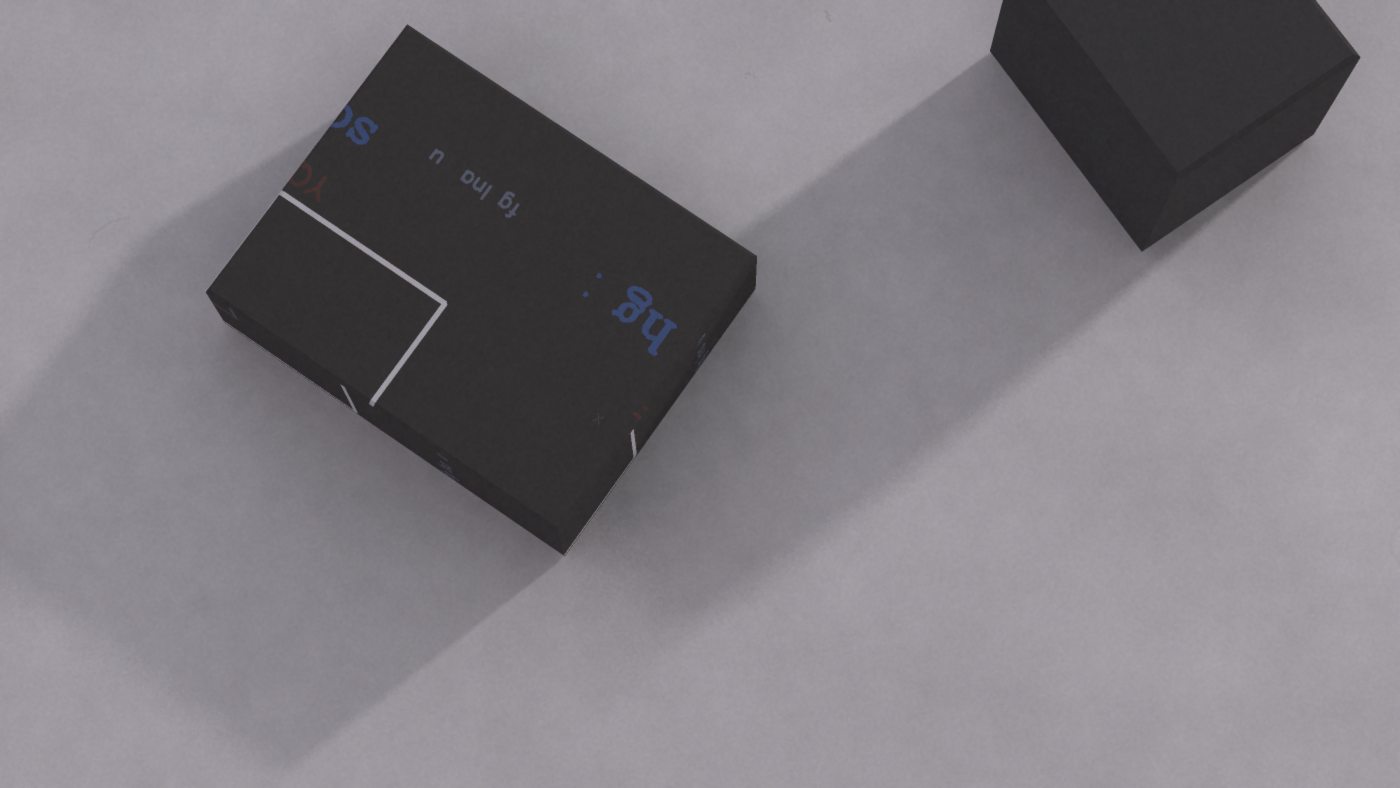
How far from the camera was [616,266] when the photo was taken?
2.007ft

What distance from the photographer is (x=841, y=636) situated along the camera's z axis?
621 millimetres

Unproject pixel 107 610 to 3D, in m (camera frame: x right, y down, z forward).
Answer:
(-0.123, 0.045, 0.623)

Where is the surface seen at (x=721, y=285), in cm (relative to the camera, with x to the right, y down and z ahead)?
(0.4, -2.2, 61.1)

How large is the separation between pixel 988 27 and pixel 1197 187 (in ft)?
0.221

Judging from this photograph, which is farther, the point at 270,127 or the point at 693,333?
the point at 270,127

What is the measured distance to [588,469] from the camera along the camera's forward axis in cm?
60.2

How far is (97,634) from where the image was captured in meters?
0.622

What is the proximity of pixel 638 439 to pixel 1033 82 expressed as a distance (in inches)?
4.45

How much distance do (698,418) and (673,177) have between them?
0.175 ft

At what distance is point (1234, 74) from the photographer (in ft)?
1.952

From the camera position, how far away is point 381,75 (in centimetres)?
62.1

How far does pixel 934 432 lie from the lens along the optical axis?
63.1 centimetres

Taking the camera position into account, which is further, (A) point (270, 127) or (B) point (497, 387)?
(A) point (270, 127)

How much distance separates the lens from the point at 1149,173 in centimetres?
60.2

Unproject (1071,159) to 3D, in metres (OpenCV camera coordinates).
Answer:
(0.080, -0.050, 0.644)

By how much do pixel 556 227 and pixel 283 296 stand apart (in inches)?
2.25

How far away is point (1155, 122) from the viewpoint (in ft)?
1.944

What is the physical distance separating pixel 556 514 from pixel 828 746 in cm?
7.5

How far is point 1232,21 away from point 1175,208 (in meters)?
0.042
